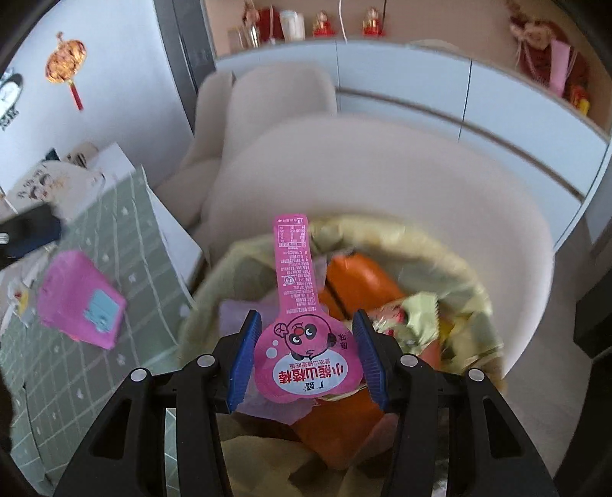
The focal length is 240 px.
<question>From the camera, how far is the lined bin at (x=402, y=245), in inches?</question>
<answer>7 in</answer>
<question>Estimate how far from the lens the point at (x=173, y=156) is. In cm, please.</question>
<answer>185 cm</answer>
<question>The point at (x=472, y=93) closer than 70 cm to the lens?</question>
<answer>yes</answer>
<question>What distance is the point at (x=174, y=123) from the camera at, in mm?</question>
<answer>1651 mm</answer>
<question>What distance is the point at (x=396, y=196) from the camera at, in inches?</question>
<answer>7 in</answer>
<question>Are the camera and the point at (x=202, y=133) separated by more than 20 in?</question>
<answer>yes</answer>
